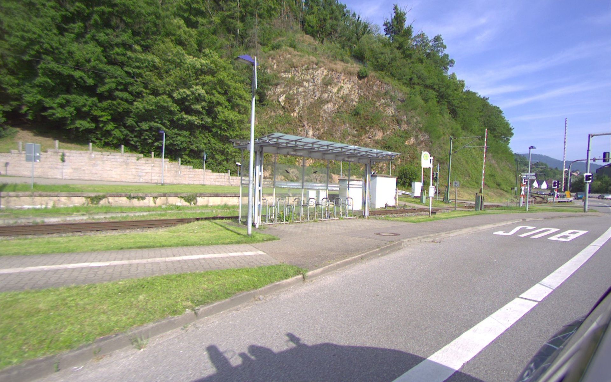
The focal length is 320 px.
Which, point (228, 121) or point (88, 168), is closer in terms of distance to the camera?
point (88, 168)

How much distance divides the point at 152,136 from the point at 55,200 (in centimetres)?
2227

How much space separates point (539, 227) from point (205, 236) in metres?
13.3

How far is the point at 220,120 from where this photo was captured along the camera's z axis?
40.1 m

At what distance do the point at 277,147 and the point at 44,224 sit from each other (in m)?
9.59

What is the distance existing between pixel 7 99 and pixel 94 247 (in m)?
43.6

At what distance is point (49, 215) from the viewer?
1503 centimetres

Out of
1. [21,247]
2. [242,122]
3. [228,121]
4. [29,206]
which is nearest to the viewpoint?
[21,247]

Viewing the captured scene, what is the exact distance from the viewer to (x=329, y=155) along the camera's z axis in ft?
41.7

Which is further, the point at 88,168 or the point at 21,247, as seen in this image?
the point at 88,168

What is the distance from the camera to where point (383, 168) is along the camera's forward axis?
54542 millimetres

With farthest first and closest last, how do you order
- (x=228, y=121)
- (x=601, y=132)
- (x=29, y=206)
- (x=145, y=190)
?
1. (x=228, y=121)
2. (x=601, y=132)
3. (x=145, y=190)
4. (x=29, y=206)

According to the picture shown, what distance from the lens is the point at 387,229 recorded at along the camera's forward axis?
10.9m

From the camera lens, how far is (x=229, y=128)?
44.0m

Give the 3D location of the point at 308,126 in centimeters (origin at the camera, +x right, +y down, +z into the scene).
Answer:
(117, -1022, 5500)

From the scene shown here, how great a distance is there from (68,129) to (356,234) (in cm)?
4510

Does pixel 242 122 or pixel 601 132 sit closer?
pixel 601 132

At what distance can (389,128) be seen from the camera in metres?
59.6

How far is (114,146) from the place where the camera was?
39.3 m

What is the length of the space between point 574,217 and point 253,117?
1949 cm

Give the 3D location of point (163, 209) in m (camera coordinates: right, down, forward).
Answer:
(-8.35, 1.32, 19.12)

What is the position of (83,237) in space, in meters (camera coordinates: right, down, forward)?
(-6.51, 1.45, 9.45)

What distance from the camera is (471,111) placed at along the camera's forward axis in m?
76.3
